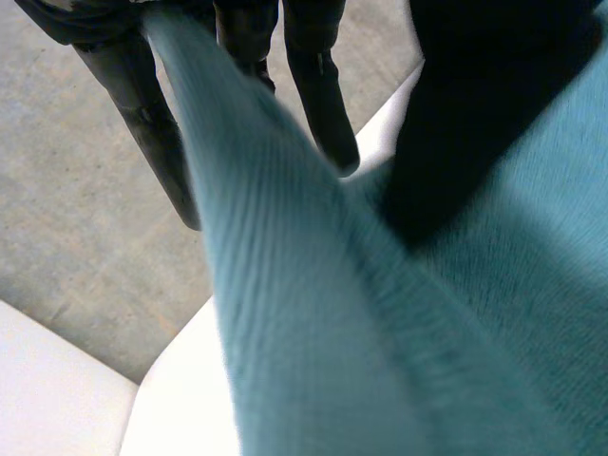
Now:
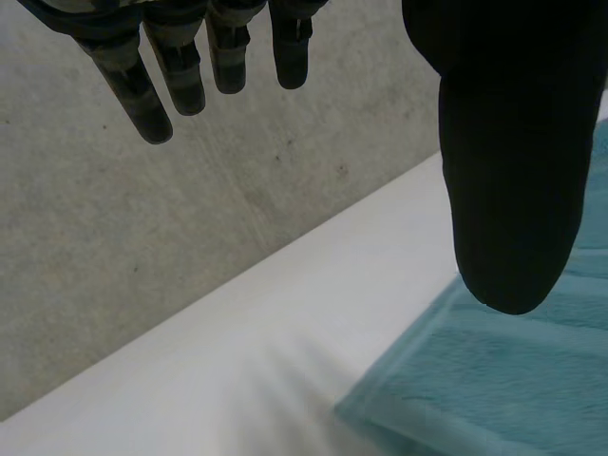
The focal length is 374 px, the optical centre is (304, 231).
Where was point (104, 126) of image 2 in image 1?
out of view
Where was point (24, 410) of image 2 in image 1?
[196, 315]
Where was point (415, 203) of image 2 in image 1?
out of view
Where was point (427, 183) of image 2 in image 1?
out of view
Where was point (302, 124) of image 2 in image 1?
out of view
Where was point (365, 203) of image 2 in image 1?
out of view
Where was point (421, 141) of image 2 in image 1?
out of view
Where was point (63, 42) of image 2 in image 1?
out of view
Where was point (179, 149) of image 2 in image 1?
out of view
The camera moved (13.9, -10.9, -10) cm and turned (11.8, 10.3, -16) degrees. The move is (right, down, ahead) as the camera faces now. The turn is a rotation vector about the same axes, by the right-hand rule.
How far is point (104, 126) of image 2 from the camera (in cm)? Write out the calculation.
Match in image 1: out of view, so can't triangulate
Depth ≈ 57.7 cm
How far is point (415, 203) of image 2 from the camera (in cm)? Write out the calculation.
Match in image 1: out of view, so can't triangulate
Depth ≈ 59.0 cm
